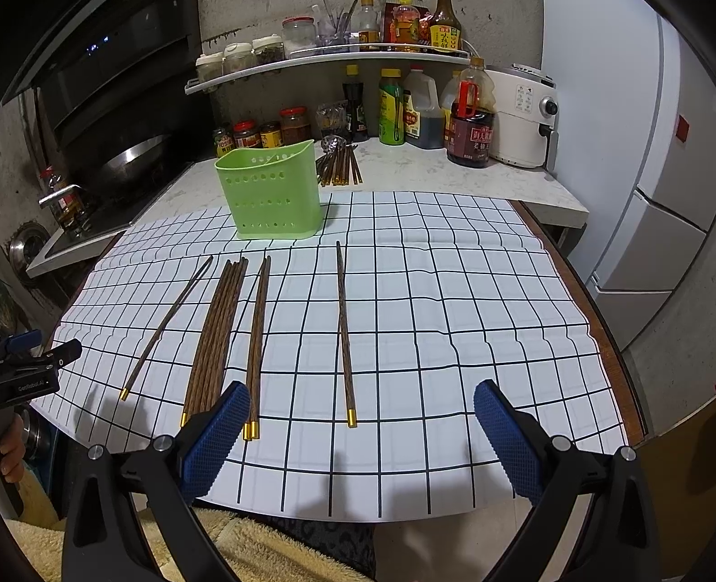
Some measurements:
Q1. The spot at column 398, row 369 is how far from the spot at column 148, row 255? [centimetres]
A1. Around 49.1 cm, point to point.

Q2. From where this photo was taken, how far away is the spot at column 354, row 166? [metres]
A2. That's 0.610 m.

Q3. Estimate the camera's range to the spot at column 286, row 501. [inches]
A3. It's roughly 6.9 in from the lens.

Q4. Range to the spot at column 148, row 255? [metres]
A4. It's about 0.419 m away.

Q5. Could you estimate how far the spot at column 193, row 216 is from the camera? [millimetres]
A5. Somewhere near 516 mm.

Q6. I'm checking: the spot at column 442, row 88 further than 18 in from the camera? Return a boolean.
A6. True

